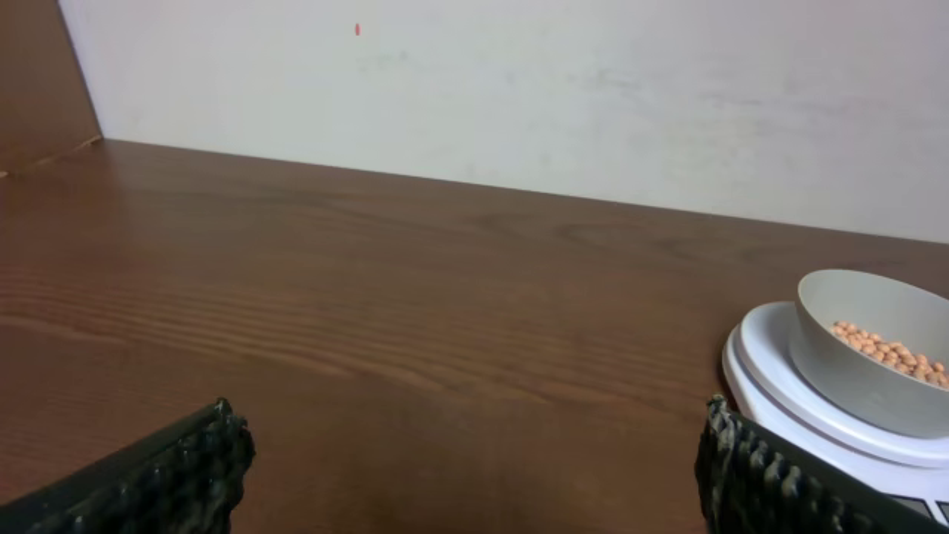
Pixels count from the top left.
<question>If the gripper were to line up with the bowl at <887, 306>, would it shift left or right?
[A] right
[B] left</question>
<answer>[A]</answer>
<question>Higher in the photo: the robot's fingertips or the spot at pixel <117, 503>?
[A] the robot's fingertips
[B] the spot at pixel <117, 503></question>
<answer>[A]</answer>
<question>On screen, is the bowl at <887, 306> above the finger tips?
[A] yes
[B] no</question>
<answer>[A]</answer>
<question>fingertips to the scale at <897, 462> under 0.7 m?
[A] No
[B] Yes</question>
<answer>[B]</answer>
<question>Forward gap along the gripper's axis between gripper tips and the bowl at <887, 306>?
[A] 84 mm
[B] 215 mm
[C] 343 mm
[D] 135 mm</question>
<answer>[B]</answer>
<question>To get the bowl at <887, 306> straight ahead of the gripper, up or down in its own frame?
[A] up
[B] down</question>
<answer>[B]</answer>
